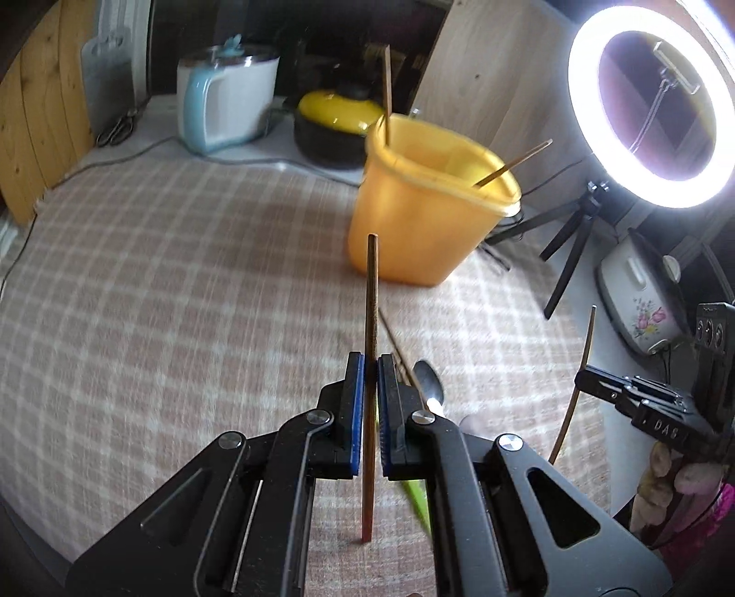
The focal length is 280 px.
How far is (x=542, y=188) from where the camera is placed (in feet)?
1.75

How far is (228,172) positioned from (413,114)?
322 millimetres

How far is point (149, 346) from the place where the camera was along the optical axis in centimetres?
19.2

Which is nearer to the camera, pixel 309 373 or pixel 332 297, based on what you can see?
pixel 309 373

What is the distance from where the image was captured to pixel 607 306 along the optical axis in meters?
0.44

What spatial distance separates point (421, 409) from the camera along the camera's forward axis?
0.277 feet

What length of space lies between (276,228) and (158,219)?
0.15 m

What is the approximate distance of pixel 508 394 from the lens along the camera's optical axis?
27.1cm

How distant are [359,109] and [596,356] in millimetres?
545

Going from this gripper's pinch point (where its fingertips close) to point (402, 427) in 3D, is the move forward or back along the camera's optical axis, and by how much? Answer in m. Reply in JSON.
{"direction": "back", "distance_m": 0.055}

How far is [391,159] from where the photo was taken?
190 millimetres

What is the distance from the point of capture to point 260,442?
68 millimetres

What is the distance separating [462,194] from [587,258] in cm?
57.7

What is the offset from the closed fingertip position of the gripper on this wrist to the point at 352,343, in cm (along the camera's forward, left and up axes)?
(12.6, 1.4, -1.3)

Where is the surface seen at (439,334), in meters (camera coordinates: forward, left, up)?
(0.290, -0.074, -0.045)

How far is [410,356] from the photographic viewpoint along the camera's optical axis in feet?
0.87

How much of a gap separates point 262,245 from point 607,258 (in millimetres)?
673

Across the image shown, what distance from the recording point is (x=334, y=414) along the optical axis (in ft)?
0.27

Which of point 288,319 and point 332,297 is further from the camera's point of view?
point 332,297

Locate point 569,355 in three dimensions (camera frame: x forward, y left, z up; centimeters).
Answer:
(33.5, -29.7, -9.5)

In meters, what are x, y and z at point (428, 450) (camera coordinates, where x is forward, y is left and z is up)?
(0.066, -0.016, -0.043)

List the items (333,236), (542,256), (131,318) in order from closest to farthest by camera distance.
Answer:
(131,318), (333,236), (542,256)

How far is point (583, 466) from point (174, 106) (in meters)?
0.96

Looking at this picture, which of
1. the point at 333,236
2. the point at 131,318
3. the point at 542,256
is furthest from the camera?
the point at 542,256

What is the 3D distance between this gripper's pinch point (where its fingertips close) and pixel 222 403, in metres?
0.14

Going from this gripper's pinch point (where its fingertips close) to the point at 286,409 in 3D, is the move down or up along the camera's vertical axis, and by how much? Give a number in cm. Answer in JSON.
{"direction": "down", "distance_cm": 6.0}

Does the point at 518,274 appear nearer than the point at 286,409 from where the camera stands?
No
